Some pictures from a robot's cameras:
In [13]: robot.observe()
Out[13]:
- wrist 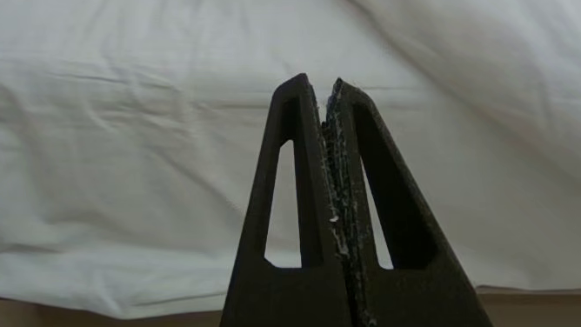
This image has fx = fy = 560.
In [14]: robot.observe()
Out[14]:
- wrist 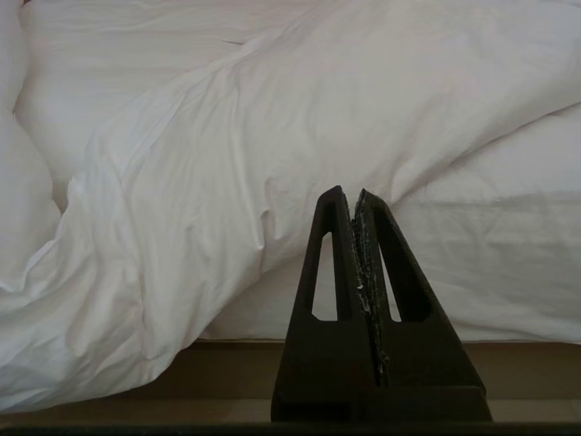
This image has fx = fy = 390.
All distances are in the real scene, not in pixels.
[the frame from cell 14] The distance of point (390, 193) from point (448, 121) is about 9.6 cm.
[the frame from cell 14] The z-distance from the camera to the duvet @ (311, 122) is 39.4 cm.
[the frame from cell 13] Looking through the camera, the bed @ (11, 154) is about 49.3 cm away.
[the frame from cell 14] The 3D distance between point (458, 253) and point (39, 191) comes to 47.6 cm.
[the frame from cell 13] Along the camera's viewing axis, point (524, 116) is 38.5 cm out.
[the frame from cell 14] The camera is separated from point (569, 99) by 45.2 cm.
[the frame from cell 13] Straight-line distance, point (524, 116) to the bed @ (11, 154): 42.1 cm.
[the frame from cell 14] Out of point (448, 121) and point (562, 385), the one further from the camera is point (562, 385).
